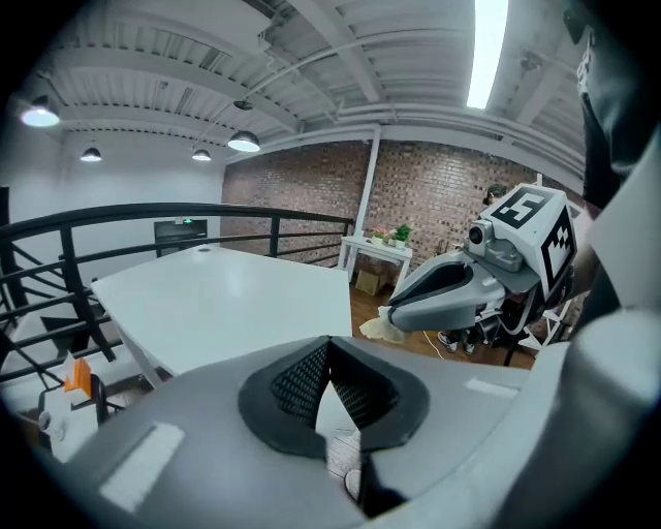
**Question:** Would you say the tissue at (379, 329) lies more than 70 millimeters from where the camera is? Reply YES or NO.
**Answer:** YES

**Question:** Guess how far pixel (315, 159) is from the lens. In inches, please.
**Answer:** 108.5 inches

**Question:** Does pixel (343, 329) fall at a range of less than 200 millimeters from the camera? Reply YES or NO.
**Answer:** NO

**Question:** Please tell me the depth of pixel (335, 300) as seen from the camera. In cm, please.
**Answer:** 46.1 centimeters

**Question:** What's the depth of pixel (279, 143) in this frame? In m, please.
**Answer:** 3.012 meters

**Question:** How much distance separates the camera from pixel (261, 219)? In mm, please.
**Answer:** 3809 millimeters

